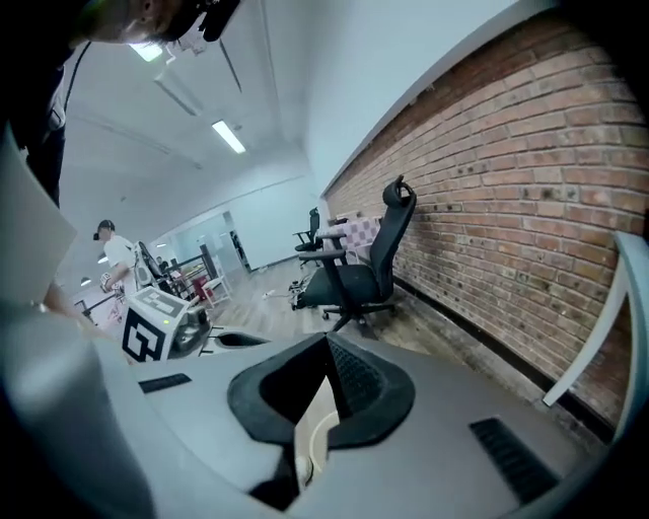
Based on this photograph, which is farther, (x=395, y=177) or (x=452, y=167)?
(x=395, y=177)

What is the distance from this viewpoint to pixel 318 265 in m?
3.063

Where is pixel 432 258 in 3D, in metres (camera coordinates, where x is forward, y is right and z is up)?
(0.971, 0.752, -0.007)

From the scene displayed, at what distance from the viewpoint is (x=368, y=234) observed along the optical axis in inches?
58.26

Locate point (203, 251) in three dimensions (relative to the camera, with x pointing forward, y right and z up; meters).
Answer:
(3.610, -3.503, 0.174)

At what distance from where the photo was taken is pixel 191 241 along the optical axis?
3.661m

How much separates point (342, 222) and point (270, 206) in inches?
105.53

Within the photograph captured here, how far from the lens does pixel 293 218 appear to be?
3913 millimetres

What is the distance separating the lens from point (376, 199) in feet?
4.816

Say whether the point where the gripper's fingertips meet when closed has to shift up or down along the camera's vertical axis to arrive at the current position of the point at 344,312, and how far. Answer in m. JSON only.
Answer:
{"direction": "down", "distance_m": 0.392}

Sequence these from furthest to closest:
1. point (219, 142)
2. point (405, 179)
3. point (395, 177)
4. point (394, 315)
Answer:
point (219, 142) > point (394, 315) > point (395, 177) > point (405, 179)

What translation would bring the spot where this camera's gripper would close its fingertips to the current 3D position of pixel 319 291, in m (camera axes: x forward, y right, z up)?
(0.823, -0.041, -0.154)

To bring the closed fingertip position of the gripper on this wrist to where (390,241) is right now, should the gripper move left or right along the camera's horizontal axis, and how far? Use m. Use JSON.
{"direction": "right", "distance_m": 0.352}

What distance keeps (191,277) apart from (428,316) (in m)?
4.096

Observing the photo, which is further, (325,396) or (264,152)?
(264,152)

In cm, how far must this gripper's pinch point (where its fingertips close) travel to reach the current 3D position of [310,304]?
86.3

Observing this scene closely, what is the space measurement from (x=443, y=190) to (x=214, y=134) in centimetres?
386.1

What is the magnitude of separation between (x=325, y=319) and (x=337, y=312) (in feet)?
0.657

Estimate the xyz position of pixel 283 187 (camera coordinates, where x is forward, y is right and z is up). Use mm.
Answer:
(3675, -1148, 1849)

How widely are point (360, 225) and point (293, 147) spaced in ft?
11.498

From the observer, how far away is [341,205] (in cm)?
274.8

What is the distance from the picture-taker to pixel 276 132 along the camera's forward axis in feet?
9.319

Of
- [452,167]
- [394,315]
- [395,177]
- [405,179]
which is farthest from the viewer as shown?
[394,315]

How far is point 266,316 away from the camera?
1.712 metres

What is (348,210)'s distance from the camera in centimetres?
247.1

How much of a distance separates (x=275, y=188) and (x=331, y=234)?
313.8cm

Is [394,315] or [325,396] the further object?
[394,315]
